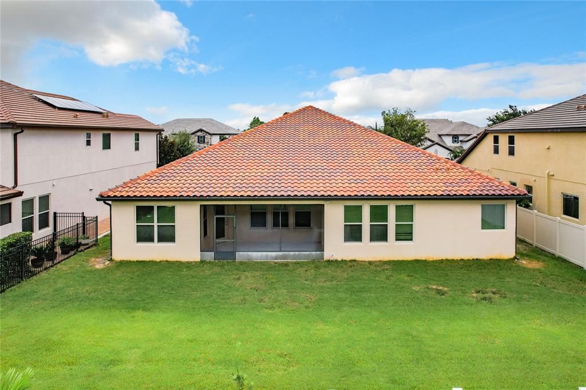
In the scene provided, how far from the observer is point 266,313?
1094 cm

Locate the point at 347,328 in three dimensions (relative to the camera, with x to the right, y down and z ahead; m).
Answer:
(1.31, 3.21, 9.92)

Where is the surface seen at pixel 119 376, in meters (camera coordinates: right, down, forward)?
(-3.25, 3.42, 7.77)

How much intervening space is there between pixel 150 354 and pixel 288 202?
28.6ft

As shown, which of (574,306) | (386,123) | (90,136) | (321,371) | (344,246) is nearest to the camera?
(321,371)

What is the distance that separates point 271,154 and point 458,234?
28.8 ft

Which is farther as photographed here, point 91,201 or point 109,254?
point 91,201

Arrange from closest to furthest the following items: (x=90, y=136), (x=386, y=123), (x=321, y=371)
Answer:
(x=321, y=371) → (x=90, y=136) → (x=386, y=123)

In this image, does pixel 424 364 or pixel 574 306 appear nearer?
pixel 424 364

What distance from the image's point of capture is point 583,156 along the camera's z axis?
17688 mm

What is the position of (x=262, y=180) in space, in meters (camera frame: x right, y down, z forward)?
(-1.26, -0.58, 17.06)

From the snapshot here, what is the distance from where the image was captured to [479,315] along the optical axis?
10.7 meters

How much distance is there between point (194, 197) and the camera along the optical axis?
52.3ft

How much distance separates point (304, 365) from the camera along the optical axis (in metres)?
8.18

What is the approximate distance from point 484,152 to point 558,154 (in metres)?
8.06

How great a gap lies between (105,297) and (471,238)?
1333 centimetres

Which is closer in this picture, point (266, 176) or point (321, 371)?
point (321, 371)

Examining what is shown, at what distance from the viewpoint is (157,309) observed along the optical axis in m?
11.3

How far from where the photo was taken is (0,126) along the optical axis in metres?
16.7

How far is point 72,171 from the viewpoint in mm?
22219

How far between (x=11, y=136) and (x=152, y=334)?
12915mm

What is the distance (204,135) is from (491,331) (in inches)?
2597

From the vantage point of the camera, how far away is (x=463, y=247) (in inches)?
644
